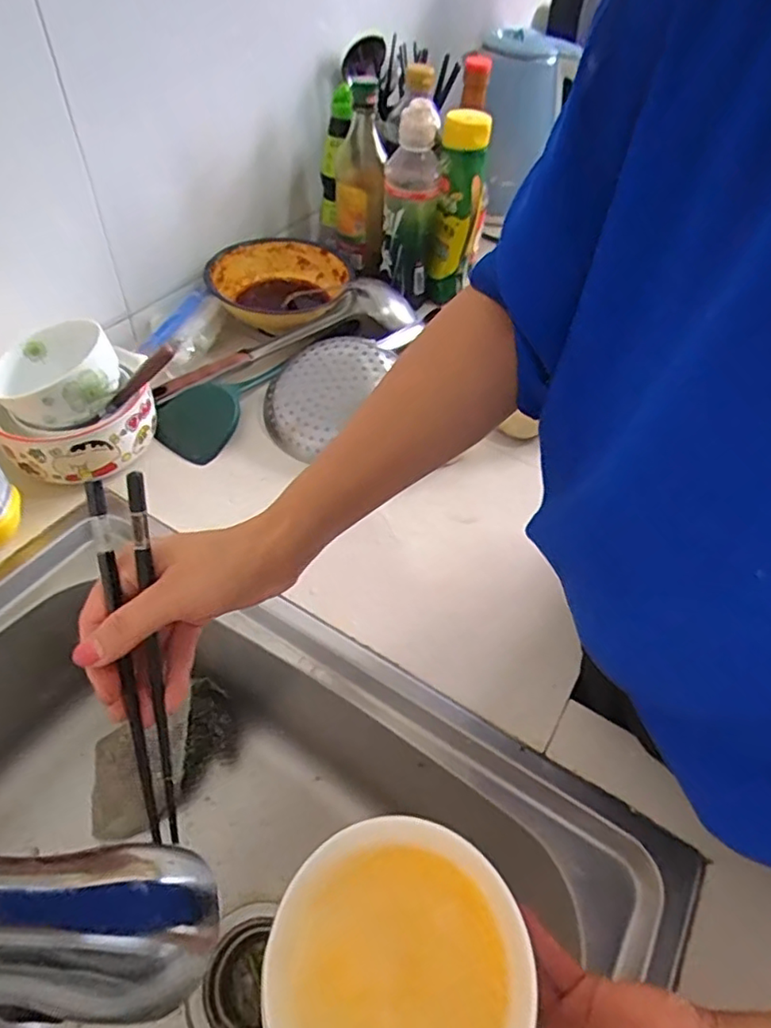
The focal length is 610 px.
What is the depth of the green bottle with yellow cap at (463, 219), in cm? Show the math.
Edge pixels: (466, 108), (445, 304)
True span ≈ 24.5 cm
Span in the image = √((466 − 445)² + (304 − 108)²) = 197 px
Depth = focal length × true span ÷ span in the image = 610 × 24.5 ÷ 197 = 75.9 cm
